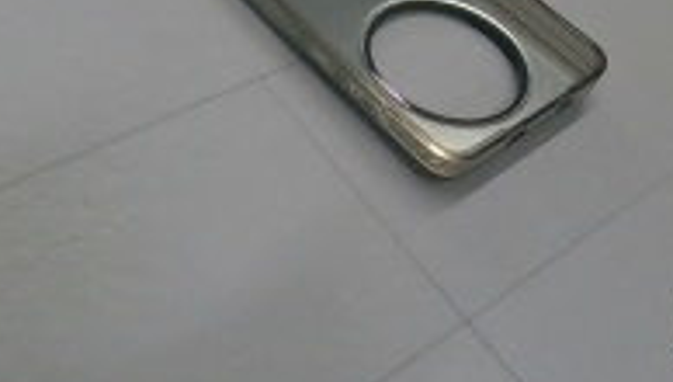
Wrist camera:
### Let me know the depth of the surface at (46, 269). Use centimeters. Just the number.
17.6

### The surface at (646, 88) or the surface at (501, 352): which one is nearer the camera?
surface at (501, 352)

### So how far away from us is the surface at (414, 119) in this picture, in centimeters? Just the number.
23.3

